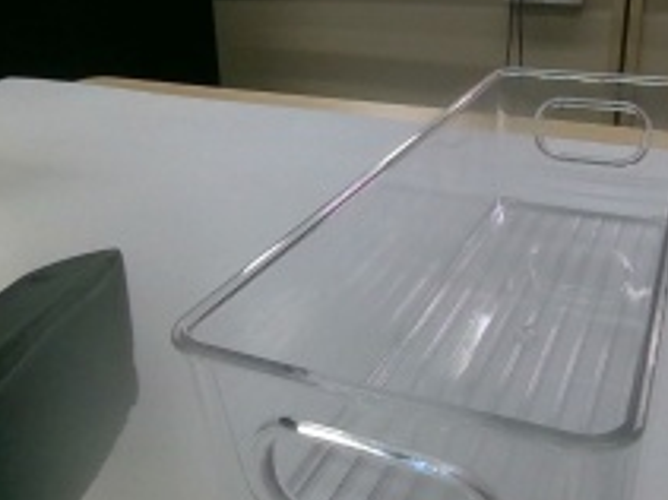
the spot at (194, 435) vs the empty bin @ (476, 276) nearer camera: The spot at (194, 435)
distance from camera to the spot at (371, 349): 25 cm
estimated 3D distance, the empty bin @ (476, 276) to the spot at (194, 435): 14 cm
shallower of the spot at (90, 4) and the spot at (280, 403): The spot at (280, 403)
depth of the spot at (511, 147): 35 cm
